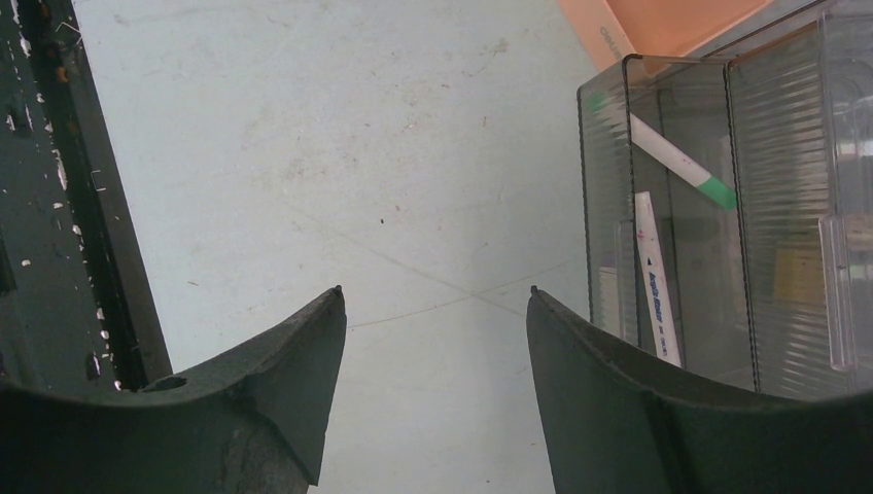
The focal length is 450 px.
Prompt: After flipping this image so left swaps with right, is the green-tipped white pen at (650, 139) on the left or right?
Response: Left

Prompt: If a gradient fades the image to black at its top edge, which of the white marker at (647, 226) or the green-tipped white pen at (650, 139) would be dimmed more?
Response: The green-tipped white pen

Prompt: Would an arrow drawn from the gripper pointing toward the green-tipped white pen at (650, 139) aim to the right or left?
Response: Right

